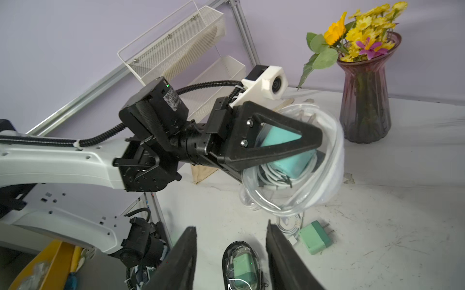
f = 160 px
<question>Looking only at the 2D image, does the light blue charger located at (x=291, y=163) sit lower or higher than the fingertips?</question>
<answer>higher</answer>
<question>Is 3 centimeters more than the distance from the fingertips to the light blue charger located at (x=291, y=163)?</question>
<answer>no</answer>
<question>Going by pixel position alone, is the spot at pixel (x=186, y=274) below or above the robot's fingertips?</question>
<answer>below</answer>
